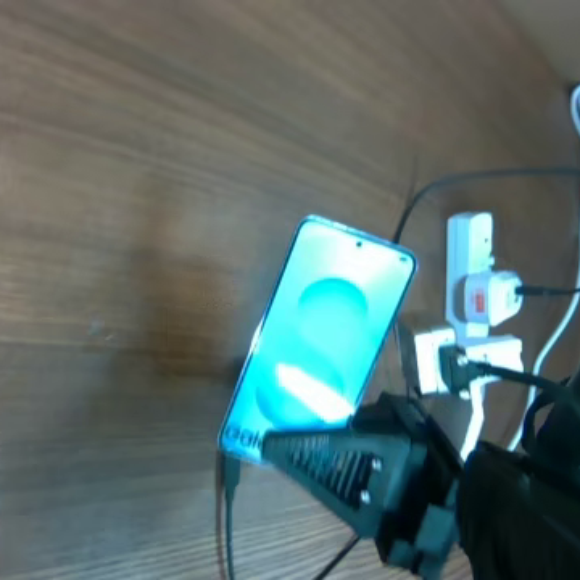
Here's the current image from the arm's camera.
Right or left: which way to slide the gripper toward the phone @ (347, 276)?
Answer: I'd say right.
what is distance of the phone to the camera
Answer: It's roughly 28.0 centimeters from the lens.
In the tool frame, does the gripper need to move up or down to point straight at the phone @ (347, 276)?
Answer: Go down.
